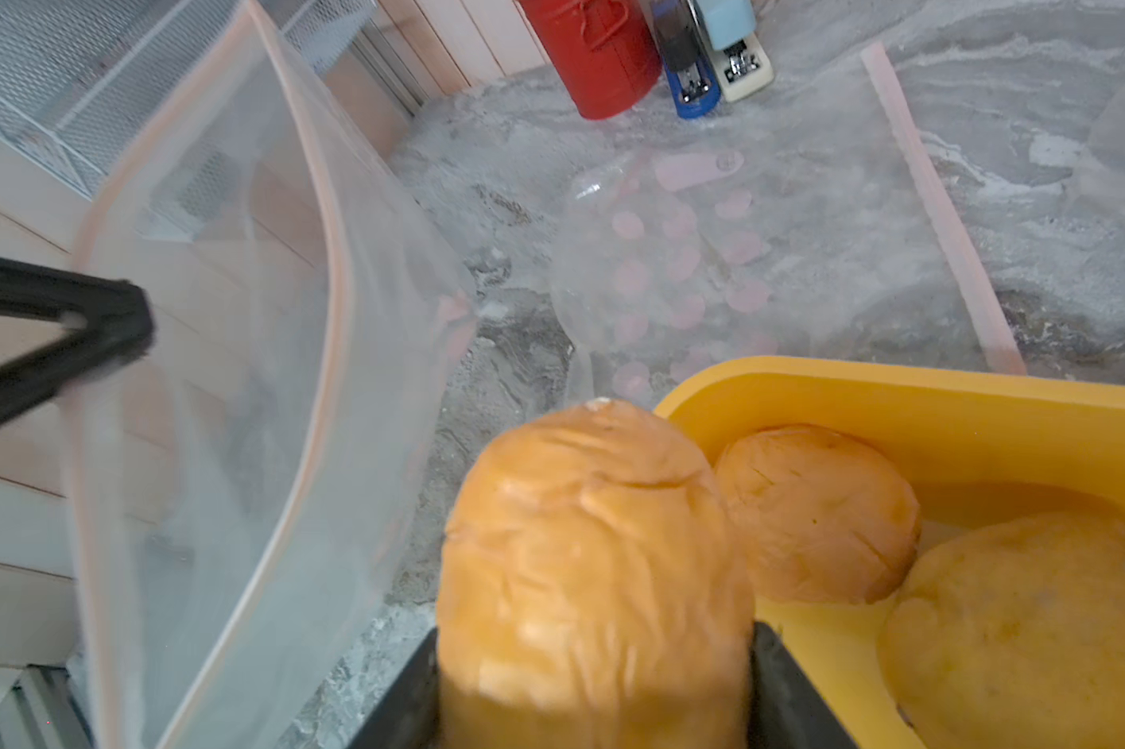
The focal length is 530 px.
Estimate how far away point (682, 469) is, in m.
0.086
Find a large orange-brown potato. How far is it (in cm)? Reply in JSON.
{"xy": [597, 592], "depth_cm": 7.2}
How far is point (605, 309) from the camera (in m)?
0.384
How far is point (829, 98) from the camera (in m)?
0.380
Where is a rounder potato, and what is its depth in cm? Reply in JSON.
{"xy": [1058, 649], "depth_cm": 14.4}
